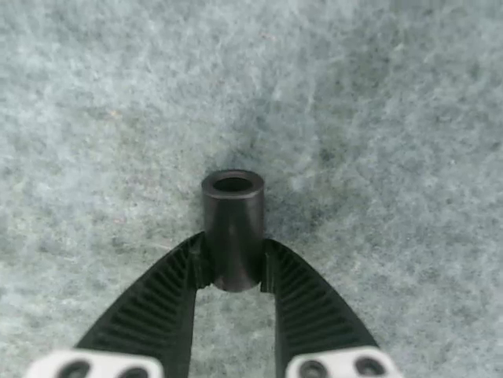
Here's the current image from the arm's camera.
<question>What's the actual width across the black sleeve at x=233, y=224?</question>
<answer>around 1.8 cm</answer>
<question>how long is the black sleeve at x=233, y=224</question>
<answer>around 3.9 cm</answer>
<question>Give me the range from the camera to the black sleeve at x=233, y=224.</question>
<answer>around 10.3 cm</answer>
